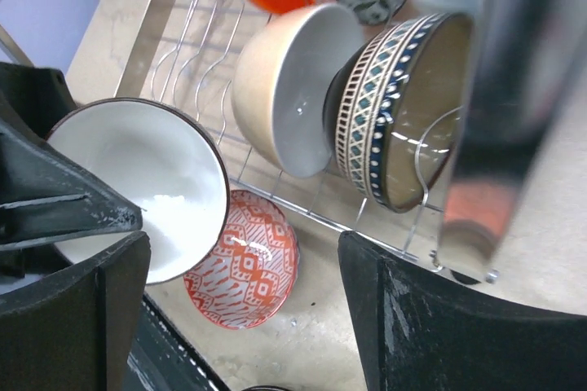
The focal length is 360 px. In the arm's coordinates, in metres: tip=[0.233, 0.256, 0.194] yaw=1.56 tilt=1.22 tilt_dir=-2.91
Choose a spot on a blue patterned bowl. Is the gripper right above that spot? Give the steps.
Blue patterned bowl: at (405, 83)
Where the gripper would land: (367, 263)
Offset right in the image ≈ 0.064 m
Offset up in the image ≈ 0.070 m
Image right, in the arm's axes = (cos(yaw), sin(yaw)) = (cos(1.56), sin(1.56)) = (0.011, 1.000)
Image up, in the arm's axes = (-sin(yaw), cos(yaw)) = (-1.000, 0.011)
Move = offset right · image right + offset up · image up = 0.064 · (0.011, 1.000) + 0.070 · (-1.000, 0.011) = (-0.069, 0.065) m
Target = tip + move = (0.233, 0.256) + (-0.069, 0.065) = (0.164, 0.321) m
Length of the move = √((-0.069)² + 0.065²) = 0.095 m
Lined up (within 0.02 m)? 0.095 ≥ 0.02, so no
